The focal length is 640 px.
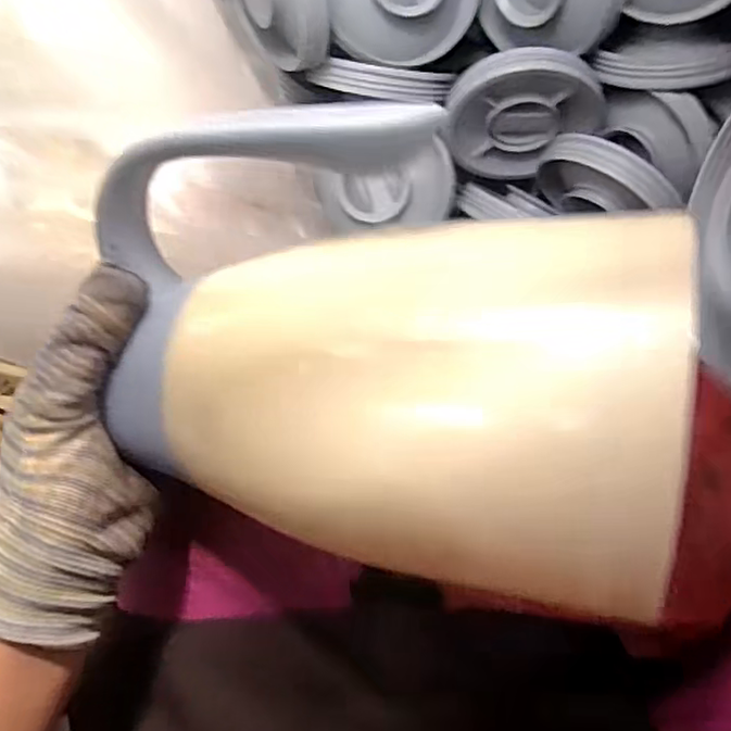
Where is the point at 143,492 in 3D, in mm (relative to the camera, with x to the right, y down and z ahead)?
(-94, 56, 280)

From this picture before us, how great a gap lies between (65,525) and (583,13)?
0.500 metres

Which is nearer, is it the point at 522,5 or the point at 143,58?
the point at 143,58

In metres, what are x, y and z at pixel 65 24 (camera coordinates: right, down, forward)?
(-0.168, -0.192, 0.387)

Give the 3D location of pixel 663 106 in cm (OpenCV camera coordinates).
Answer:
(24.6, -21.1, 51.5)

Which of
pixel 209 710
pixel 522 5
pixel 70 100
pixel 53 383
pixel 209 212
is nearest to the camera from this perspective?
pixel 53 383

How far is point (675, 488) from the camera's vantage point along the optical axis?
22.0cm

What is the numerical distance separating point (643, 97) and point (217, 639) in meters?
0.519

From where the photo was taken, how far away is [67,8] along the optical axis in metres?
0.386

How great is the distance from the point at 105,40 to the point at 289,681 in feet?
1.285

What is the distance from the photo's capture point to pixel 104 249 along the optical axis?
0.253 metres

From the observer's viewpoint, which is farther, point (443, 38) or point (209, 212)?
point (443, 38)

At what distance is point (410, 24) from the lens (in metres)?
0.545

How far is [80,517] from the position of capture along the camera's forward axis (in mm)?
251

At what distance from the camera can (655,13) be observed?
0.486m

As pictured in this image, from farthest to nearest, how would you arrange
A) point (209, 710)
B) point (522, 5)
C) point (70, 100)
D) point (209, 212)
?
point (522, 5), point (209, 212), point (70, 100), point (209, 710)

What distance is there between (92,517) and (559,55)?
477mm

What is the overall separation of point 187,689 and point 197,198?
29.8cm

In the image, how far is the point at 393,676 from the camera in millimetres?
369

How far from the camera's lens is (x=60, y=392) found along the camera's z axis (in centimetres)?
24.2

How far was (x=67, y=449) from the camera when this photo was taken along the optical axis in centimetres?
24.5

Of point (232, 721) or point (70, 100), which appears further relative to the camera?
point (70, 100)

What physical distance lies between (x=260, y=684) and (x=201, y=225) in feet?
0.949
